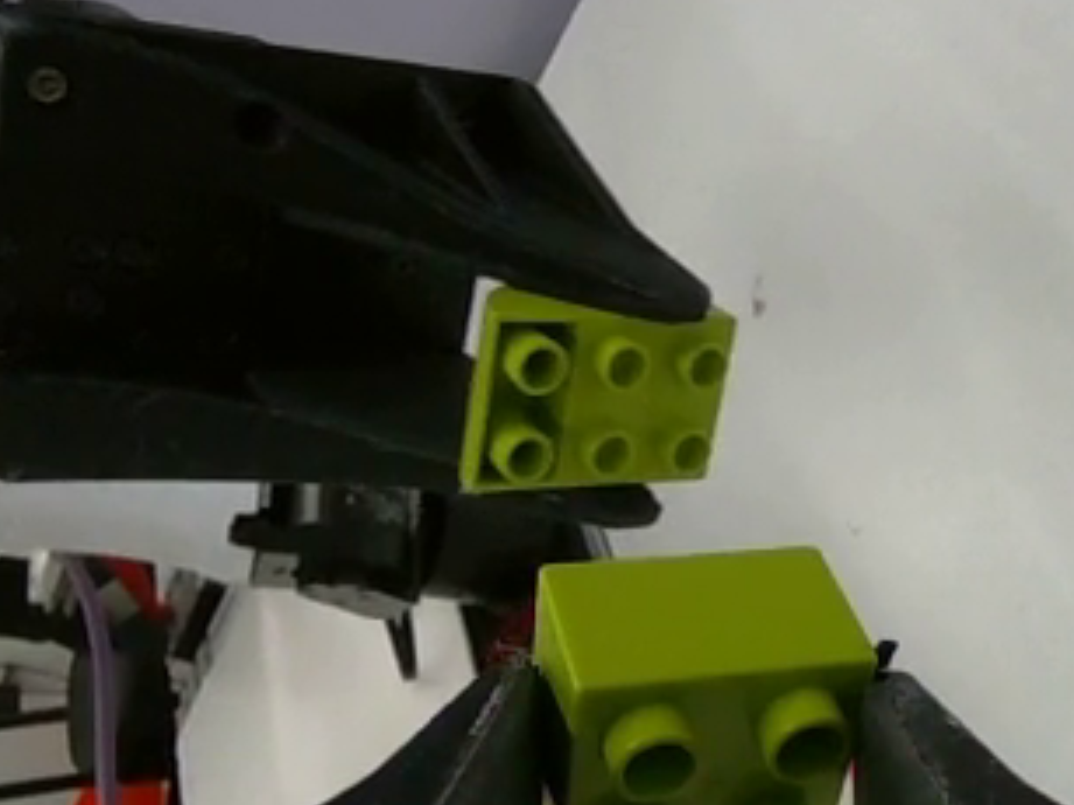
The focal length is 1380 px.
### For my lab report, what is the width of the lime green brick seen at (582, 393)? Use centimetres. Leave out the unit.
3.0

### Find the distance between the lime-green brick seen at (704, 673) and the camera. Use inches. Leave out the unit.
5.1

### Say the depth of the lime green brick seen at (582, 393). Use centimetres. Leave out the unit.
23.3

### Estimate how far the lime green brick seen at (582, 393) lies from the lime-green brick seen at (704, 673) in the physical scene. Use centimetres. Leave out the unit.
11.0

